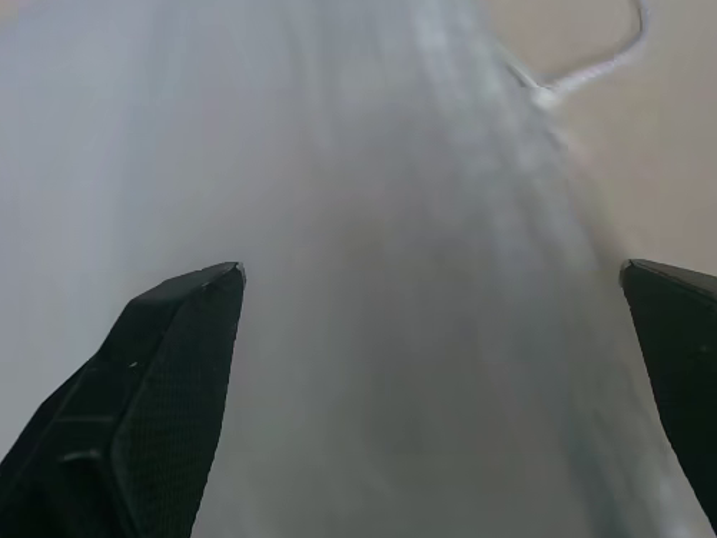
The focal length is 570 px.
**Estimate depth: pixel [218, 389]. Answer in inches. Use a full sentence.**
The distance from the camera to pixel [218, 389] is 3.4 inches.

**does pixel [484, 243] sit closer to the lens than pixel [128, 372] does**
no

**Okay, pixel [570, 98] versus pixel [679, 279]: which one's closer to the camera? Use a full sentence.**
Between pixel [570, 98] and pixel [679, 279], the lens is nearest to pixel [679, 279].

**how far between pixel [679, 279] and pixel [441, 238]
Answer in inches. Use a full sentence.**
Between pixel [679, 279] and pixel [441, 238], the distance is 2.0 inches.

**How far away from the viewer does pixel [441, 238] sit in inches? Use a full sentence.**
The depth of pixel [441, 238] is 4.8 inches.

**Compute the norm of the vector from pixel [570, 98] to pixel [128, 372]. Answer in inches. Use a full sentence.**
Going straight from pixel [570, 98] to pixel [128, 372] covers 4.7 inches.

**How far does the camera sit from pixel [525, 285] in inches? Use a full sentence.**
Seen from the camera, pixel [525, 285] lies at a depth of 4.5 inches.

